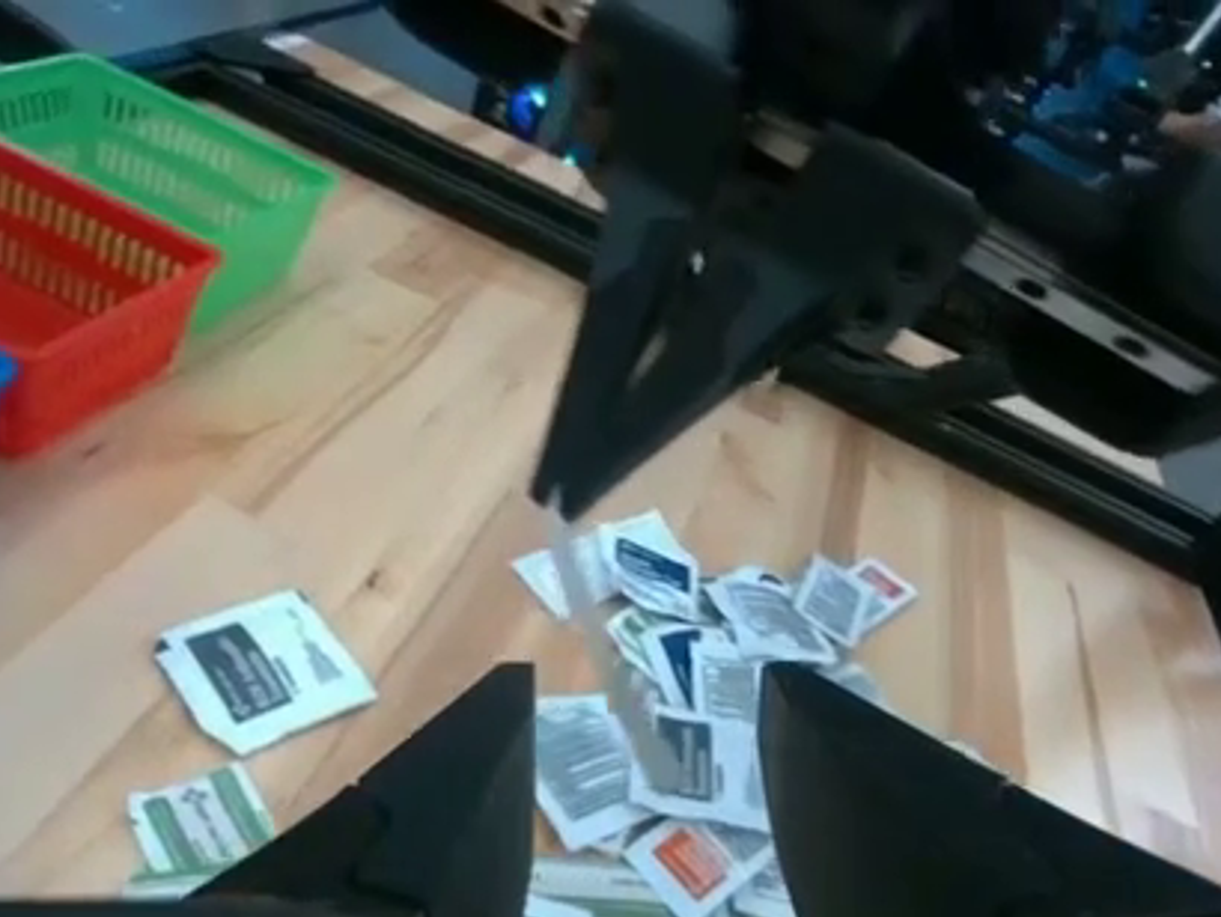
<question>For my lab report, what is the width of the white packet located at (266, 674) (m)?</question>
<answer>0.054m</answer>
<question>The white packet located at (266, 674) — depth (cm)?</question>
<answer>31.8cm</answer>
